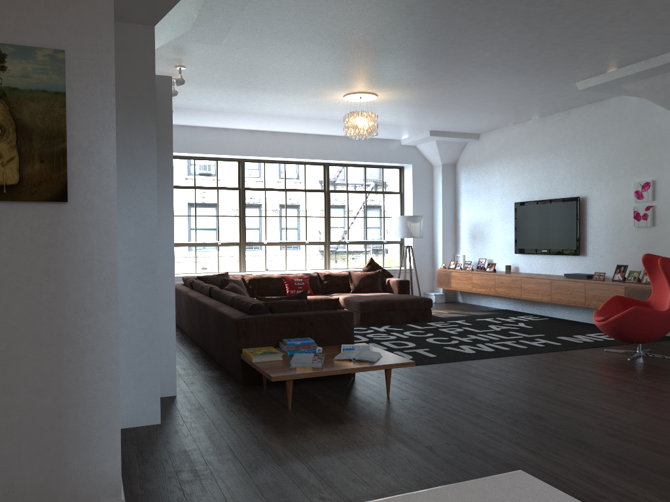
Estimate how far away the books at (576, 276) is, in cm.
787.6
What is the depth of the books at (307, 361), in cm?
426.8
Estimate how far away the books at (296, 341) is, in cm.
466.5
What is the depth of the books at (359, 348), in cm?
479.4
